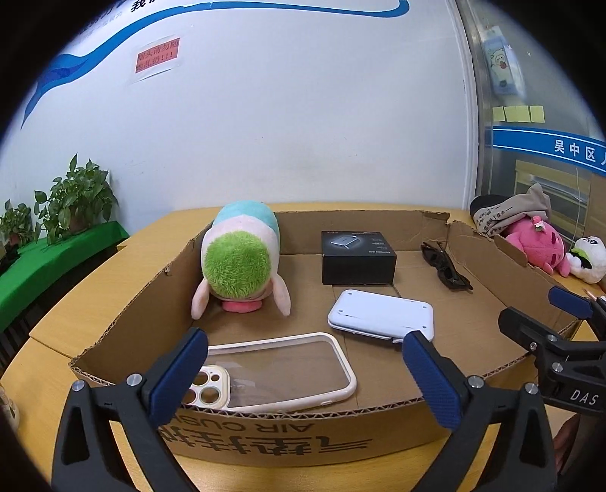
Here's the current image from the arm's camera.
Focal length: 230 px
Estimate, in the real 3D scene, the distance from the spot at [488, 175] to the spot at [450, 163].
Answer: 23.0 centimeters.
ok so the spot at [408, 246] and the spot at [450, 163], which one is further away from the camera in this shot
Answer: The spot at [450, 163].
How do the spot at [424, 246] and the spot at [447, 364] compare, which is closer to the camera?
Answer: The spot at [447, 364].
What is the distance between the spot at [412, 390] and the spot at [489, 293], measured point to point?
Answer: 23.2 centimeters.
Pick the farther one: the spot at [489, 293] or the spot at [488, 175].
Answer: The spot at [488, 175].
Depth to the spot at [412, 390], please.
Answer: 15.7 centimeters.
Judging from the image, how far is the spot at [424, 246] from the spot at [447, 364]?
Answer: 36.9 centimeters.
